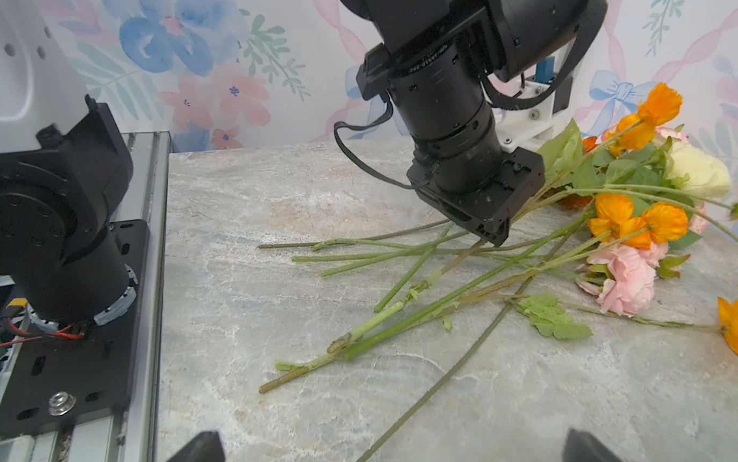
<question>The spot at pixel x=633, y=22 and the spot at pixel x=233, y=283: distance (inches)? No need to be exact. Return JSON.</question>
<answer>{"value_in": 29}</answer>
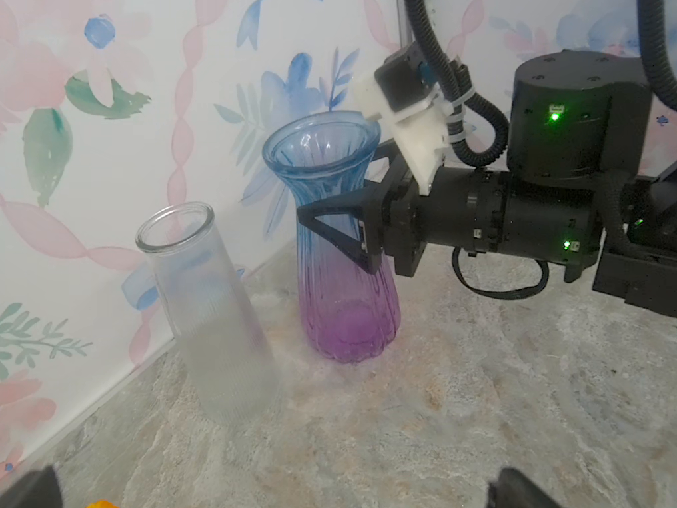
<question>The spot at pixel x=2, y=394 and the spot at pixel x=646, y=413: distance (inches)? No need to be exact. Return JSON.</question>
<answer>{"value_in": 23}</answer>
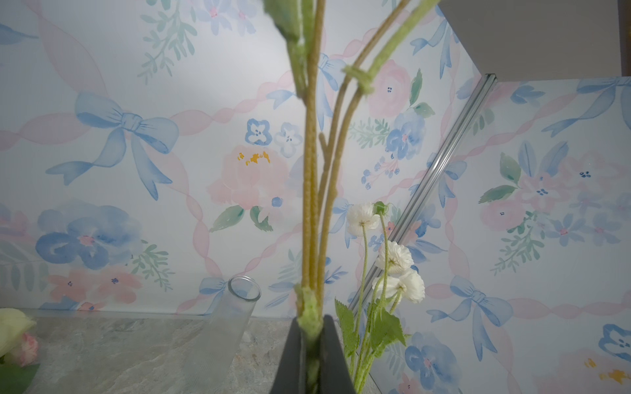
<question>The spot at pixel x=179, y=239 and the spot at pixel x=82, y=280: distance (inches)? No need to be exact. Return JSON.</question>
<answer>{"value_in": 7}</answer>
